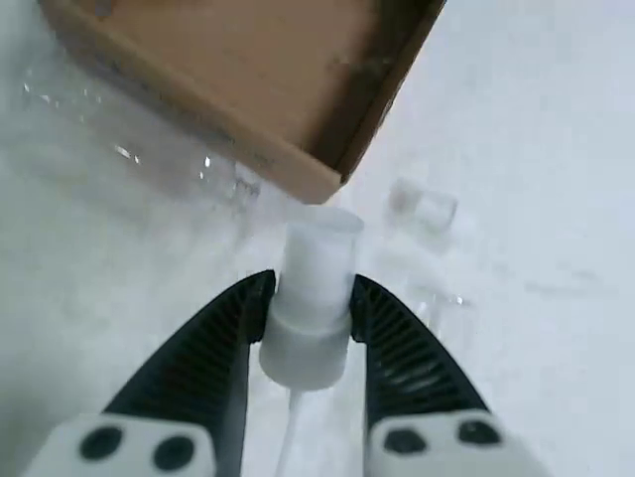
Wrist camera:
Input: From this vantage point, how far off is point (318, 27)?
Output: The camera is 27.1 cm from point (318, 27).
Input: Please report the distance between the lens and point (30, 442).
Output: Roughly 20.4 cm from the viewpoint.
Input: Which sits further from the lens, point (330, 187) or point (289, 79)?
Output: Point (289, 79) sits farther back.
Input: What's the range from the camera to point (168, 236)?
Output: Somewhere near 23.3 cm.
Input: Find the real distance, not the image one, between point (168, 236) and point (289, 79).
Output: Straight line: 11.3 cm.
